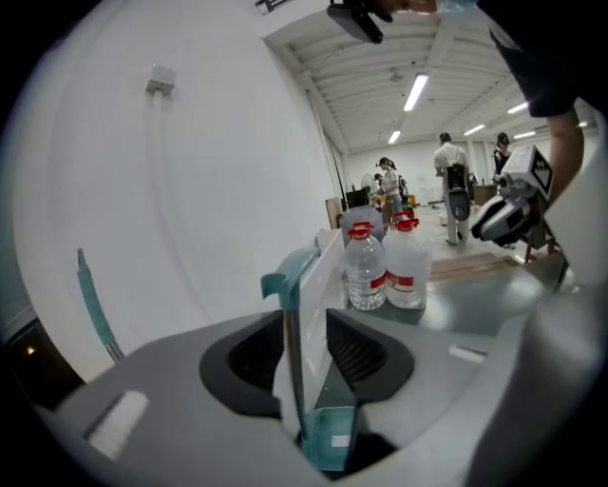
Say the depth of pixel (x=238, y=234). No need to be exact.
Roughly 18 in.

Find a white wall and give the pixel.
(x=191, y=190)

